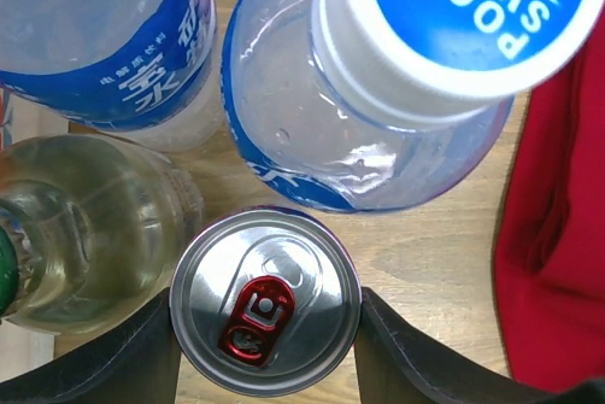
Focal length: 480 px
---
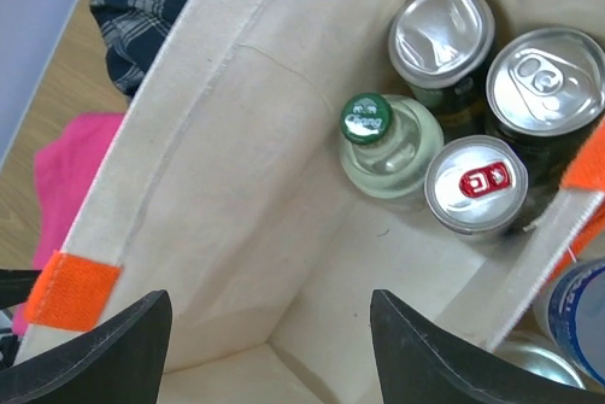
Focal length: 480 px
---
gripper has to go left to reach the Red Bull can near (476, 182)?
No
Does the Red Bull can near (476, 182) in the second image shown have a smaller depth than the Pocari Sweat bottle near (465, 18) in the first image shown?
No
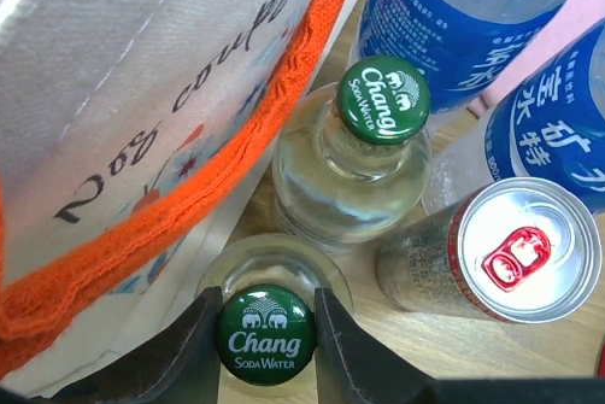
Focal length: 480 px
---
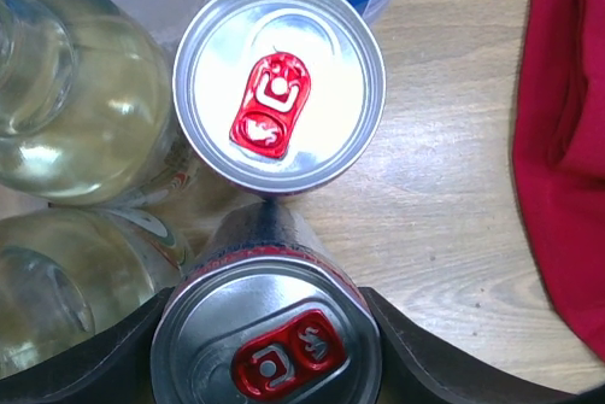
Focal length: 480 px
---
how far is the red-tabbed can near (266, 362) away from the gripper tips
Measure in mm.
46 mm
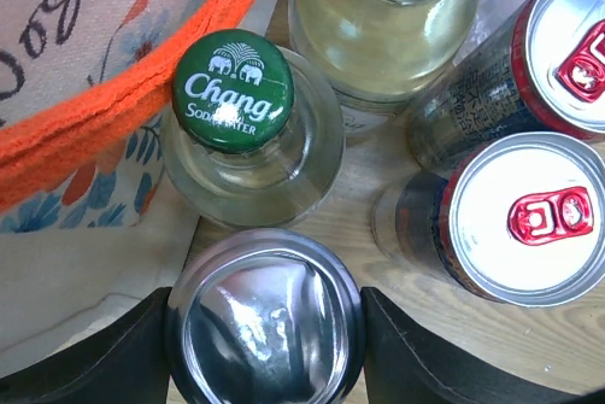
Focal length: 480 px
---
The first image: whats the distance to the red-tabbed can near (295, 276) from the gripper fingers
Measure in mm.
26 mm
